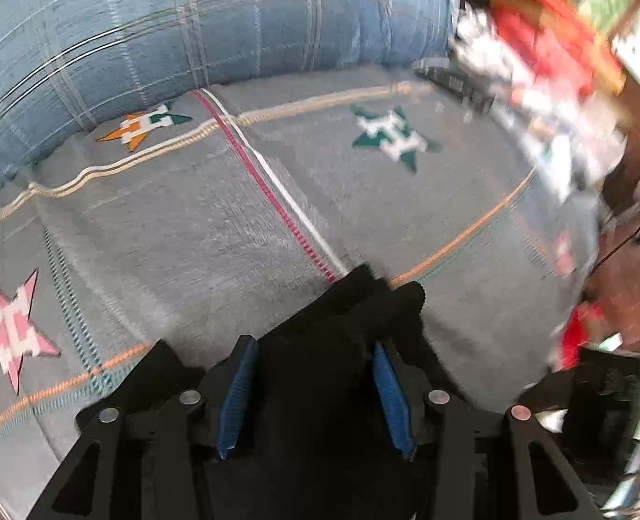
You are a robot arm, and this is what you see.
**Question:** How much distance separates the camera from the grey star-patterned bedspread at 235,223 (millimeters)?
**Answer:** Close to 199 mm.

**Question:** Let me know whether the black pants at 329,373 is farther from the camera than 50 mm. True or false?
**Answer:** true

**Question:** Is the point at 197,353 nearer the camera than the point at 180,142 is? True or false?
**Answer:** true

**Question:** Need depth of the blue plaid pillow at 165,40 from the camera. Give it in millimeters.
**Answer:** Maybe 211 mm.

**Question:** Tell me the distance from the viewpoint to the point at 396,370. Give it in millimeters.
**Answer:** Estimated at 92 mm.

